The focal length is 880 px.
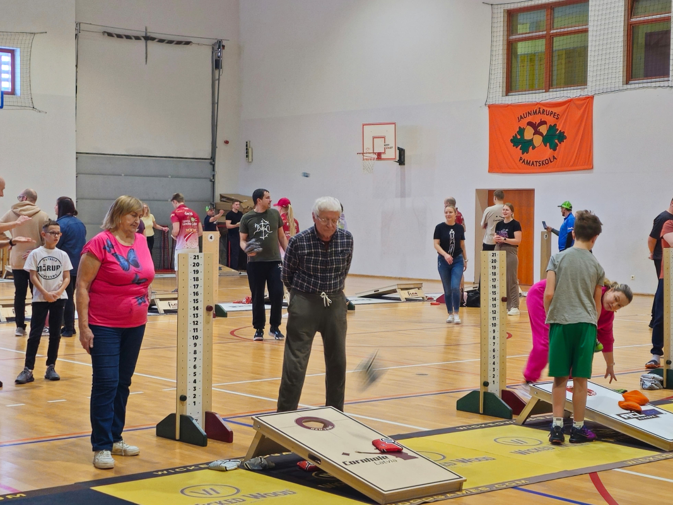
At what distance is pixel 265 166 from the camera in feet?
82.4

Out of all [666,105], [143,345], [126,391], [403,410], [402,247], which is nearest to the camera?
[126,391]

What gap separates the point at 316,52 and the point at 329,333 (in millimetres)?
19112

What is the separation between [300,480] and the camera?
4776 millimetres

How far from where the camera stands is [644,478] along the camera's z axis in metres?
4.82

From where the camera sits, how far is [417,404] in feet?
23.0

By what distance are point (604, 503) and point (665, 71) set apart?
1433 centimetres

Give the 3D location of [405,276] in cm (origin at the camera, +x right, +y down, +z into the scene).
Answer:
(171, 59, 2167)

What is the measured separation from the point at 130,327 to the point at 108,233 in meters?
0.56

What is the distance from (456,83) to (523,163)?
2681mm

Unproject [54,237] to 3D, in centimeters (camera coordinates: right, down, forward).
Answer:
(-260, -14, 819)

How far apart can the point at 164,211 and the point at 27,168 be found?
404 centimetres

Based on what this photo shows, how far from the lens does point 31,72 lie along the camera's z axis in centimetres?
2172

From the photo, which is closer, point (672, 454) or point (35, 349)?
point (672, 454)

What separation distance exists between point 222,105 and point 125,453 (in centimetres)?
2100

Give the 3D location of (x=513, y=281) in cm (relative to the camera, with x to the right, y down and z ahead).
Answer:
(275, 45, 1356)

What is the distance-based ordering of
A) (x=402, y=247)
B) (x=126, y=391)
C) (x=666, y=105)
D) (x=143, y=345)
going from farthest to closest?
(x=402, y=247)
(x=666, y=105)
(x=143, y=345)
(x=126, y=391)

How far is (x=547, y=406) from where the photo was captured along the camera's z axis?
639cm

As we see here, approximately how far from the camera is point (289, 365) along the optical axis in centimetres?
528

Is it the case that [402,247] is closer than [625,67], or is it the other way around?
[625,67]

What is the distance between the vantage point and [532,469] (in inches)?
196

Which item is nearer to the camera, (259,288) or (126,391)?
(126,391)

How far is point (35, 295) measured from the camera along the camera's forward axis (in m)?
8.01
